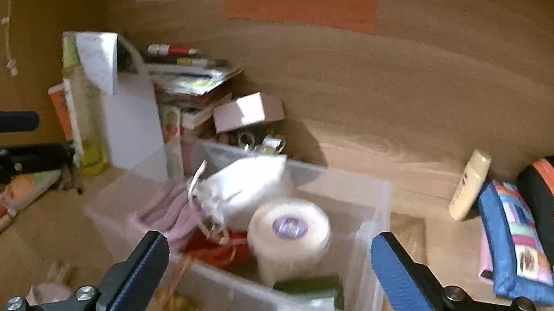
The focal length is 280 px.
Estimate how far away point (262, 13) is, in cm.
34.1
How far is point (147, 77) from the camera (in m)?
0.29
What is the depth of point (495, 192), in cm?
27.0
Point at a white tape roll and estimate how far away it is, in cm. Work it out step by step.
Pixel: (289, 233)
Endpoints: (252, 249), (330, 226)
Size in pixels = sqrt((330 - 252)^2 + (249 - 226)^2) = 81 px
Real size ≈ 6.6 cm
Depth = focal length * real size / size in pixels = 280 * 6.6 / 81 = 22.8 cm
